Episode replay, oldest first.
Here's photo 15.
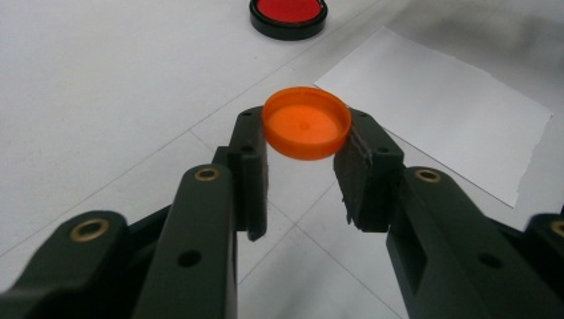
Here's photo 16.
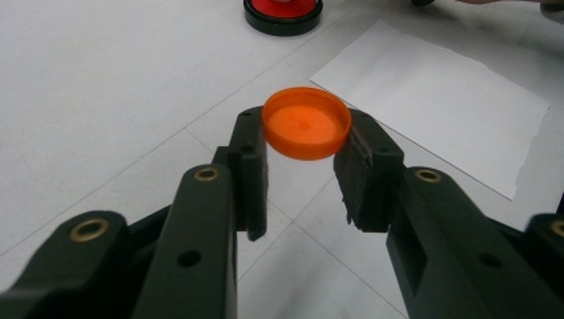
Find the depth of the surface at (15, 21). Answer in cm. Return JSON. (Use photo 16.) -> {"result_cm": 23.6}
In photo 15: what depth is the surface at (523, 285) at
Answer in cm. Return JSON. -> {"result_cm": 4.9}
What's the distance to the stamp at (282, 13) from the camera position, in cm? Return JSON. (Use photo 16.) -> {"result_cm": 23.8}
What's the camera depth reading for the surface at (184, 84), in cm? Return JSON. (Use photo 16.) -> {"result_cm": 20.7}
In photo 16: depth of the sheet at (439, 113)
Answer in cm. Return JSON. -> {"result_cm": 20.2}
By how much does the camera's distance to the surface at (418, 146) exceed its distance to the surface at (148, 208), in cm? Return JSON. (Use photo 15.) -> {"result_cm": 3.2}
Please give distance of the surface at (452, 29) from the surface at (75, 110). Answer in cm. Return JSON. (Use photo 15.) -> {"result_cm": 32.0}
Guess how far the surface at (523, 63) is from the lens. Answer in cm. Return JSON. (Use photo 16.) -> {"result_cm": 23.8}
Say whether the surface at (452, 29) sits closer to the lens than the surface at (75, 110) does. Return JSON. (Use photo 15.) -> {"result": false}
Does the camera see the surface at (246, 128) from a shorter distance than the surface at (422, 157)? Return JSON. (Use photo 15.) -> {"result": true}
